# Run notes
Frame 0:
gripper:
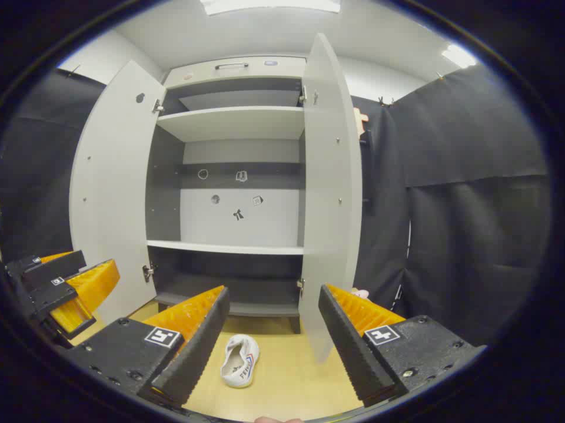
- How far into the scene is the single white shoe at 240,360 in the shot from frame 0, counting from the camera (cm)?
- Approximately 35.9 centimetres
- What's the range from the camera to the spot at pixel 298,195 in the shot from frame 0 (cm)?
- Approximately 72.2 centimetres
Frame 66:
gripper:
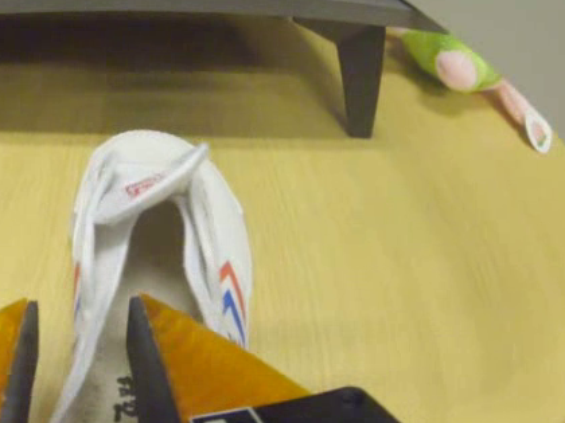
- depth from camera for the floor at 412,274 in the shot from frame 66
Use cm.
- Approximately 30.8 centimetres
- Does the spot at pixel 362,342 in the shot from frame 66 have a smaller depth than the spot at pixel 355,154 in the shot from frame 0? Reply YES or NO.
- NO
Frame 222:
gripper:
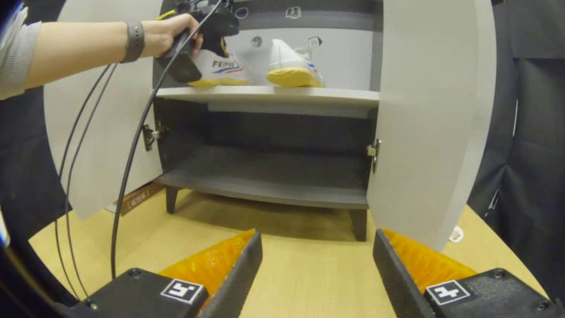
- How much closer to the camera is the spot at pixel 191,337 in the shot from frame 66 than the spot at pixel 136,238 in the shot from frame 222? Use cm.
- 35.9 centimetres
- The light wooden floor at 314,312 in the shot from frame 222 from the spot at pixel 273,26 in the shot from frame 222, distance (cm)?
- Approximately 76.3 centimetres
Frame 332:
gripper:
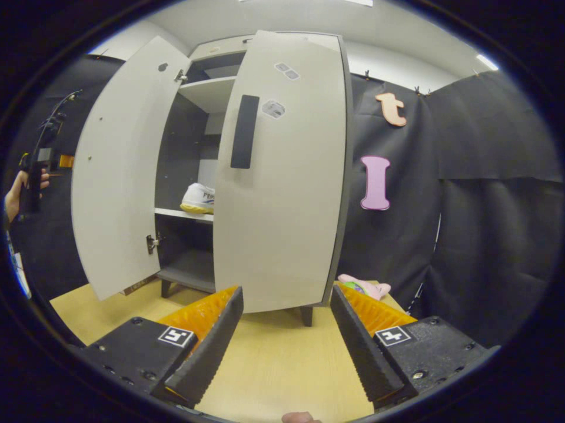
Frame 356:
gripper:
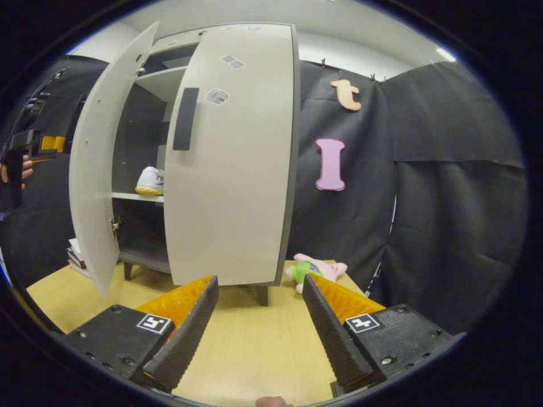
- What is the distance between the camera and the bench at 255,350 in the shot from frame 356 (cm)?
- Approximately 31.4 centimetres
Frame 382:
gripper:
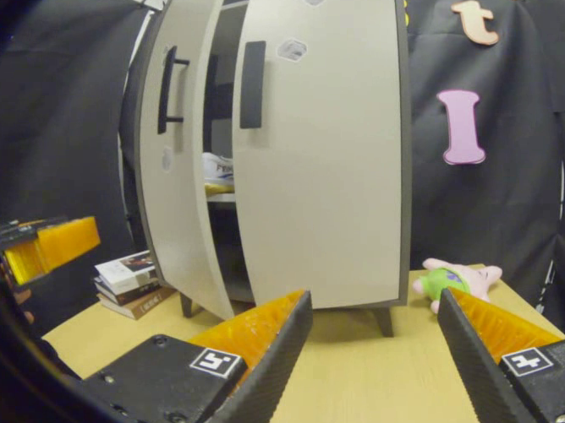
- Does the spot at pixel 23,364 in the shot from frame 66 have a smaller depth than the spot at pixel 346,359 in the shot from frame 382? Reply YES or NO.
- YES
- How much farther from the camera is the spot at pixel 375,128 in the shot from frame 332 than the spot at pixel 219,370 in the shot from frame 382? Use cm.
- 70.1 centimetres
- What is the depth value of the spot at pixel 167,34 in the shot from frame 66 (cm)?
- Approximately 46.9 centimetres
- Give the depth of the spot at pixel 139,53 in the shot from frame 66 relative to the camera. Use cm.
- Approximately 42.6 centimetres
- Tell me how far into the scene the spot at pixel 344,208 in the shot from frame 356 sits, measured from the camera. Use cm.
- Approximately 88.8 centimetres
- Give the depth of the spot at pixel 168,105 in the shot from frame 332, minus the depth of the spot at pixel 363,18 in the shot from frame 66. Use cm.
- 12.8 centimetres
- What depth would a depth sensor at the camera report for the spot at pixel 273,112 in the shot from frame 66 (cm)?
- Approximately 39.6 centimetres
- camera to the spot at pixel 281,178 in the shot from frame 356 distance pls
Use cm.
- Approximately 40.0 centimetres
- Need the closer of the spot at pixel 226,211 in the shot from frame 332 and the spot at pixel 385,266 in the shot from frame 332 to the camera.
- The spot at pixel 226,211 in the shot from frame 332
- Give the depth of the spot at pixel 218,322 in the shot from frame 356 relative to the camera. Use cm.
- Approximately 40.6 centimetres
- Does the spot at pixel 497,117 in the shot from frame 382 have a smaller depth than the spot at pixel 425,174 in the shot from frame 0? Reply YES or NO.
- YES
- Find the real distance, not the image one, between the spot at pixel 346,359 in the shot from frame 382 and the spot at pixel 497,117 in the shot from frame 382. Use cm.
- Approximately 91.5 centimetres
